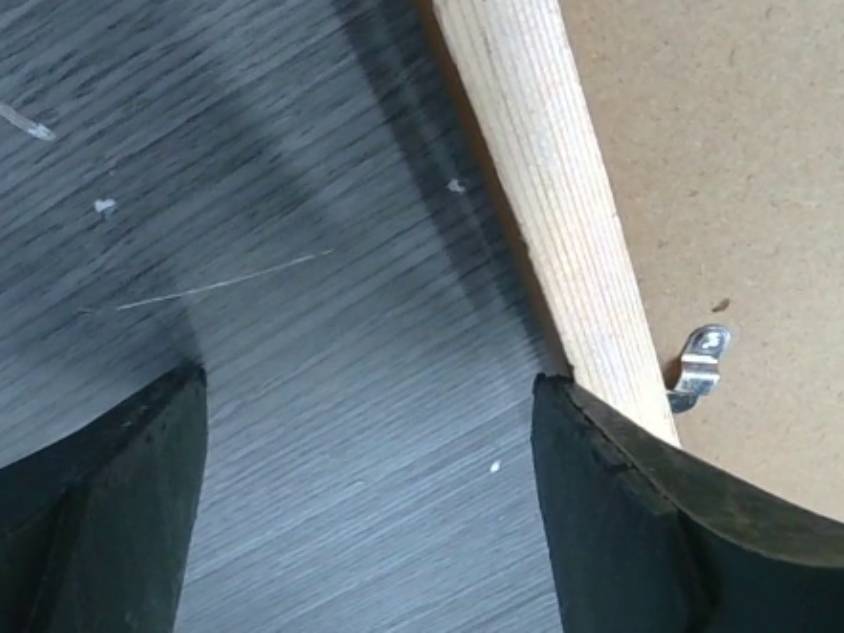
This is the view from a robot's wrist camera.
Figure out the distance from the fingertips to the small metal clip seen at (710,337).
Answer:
Roughly 7.3 centimetres
